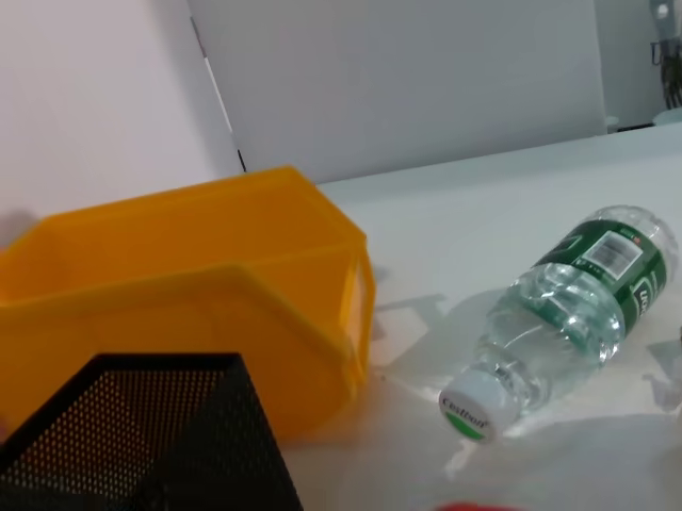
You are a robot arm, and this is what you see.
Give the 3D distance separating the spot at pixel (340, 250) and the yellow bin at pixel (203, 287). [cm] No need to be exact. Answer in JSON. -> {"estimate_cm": 14}
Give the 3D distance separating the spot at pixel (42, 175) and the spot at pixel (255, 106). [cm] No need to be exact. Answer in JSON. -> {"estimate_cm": 31}
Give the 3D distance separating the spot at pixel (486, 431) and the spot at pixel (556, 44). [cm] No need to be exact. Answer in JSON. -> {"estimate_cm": 48}
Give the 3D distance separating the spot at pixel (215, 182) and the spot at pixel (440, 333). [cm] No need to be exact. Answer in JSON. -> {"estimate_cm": 17}
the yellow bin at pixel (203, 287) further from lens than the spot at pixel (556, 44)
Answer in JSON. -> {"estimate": false}
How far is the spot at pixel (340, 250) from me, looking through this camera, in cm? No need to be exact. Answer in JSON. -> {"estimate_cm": 42}
